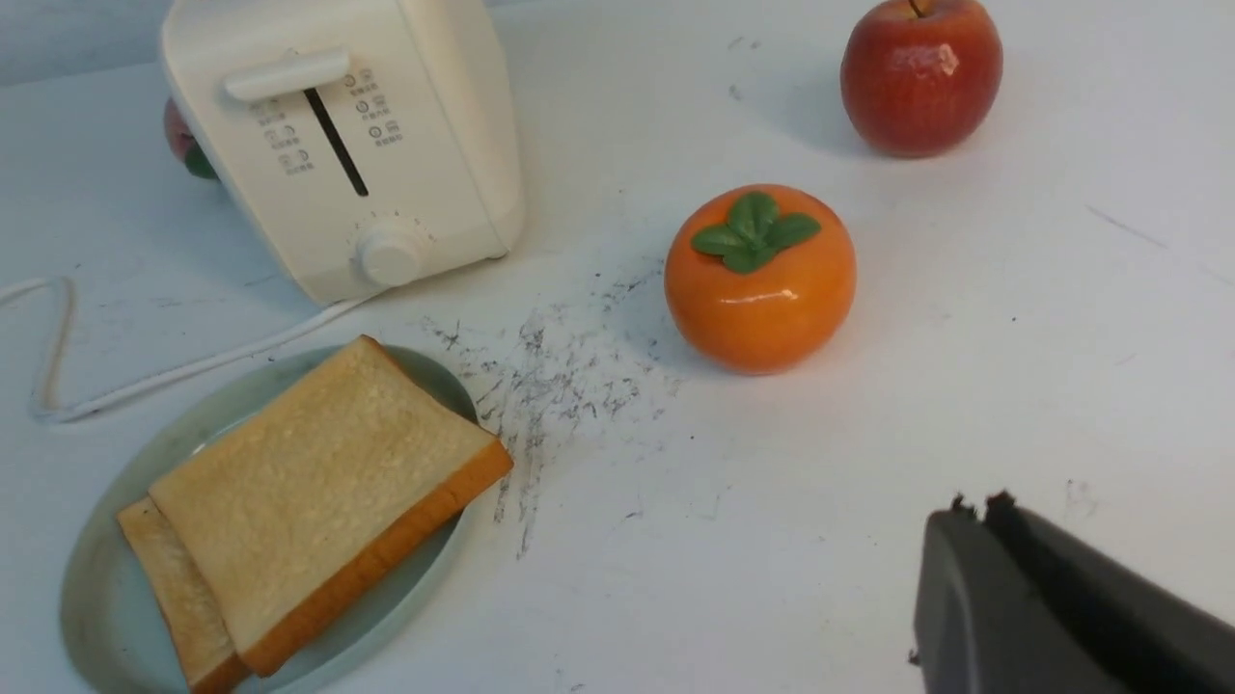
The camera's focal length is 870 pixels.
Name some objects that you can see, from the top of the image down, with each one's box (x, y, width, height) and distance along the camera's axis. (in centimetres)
- red apple: [840, 0, 162, 157], 41.7 cm
- white toaster: [160, 0, 365, 305], 41.1 cm
- red apple: [163, 98, 33, 65], 61.7 cm
- orange persimmon: [664, 184, 193, 191], 34.4 cm
- bread slice: [150, 335, 362, 342], 34.4 cm
- light green plate: [60, 347, 417, 347], 36.0 cm
- bread slice: [117, 496, 132, 198], 31.6 cm

